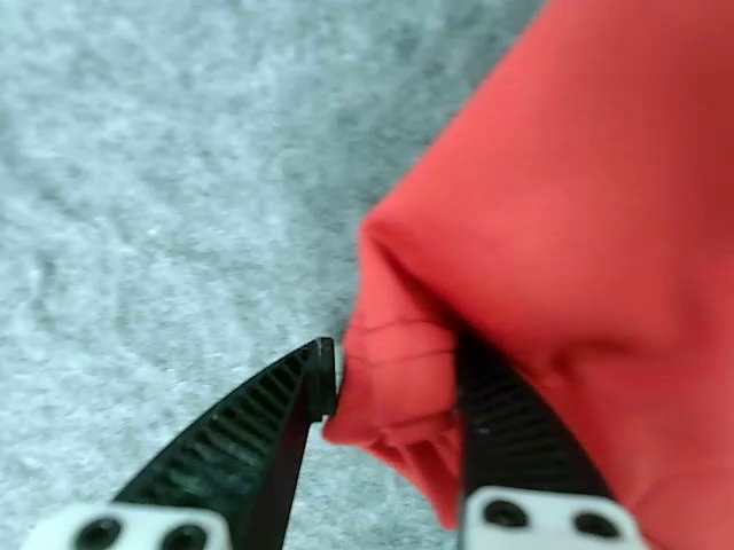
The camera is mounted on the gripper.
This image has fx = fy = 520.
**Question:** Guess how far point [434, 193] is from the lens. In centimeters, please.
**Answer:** Close to 12.2 cm.

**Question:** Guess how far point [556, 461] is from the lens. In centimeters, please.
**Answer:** Close to 8.8 cm.

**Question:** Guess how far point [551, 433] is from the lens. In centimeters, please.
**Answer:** Close to 9.5 cm.

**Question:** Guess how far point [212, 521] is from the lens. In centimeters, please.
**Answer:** Close to 7.4 cm.

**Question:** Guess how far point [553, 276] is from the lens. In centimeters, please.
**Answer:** Close to 12.3 cm.

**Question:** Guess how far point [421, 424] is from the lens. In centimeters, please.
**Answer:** Close to 11.8 cm.

